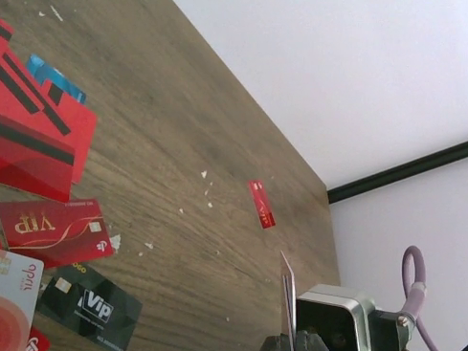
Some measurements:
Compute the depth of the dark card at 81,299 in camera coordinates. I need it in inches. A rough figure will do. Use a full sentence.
The estimated depth of the dark card at 81,299 from the camera is 12 in.
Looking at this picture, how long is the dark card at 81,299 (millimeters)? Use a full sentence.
The overall length of the dark card at 81,299 works out to 83 mm.
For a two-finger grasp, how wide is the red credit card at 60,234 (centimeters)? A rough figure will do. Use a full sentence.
A gripper closing on the red credit card at 60,234 needs an opening of about 5 cm.
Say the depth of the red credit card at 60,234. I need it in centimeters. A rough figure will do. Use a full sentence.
The red credit card at 60,234 has a depth from the camera of 30 cm.
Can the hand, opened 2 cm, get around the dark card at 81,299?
no
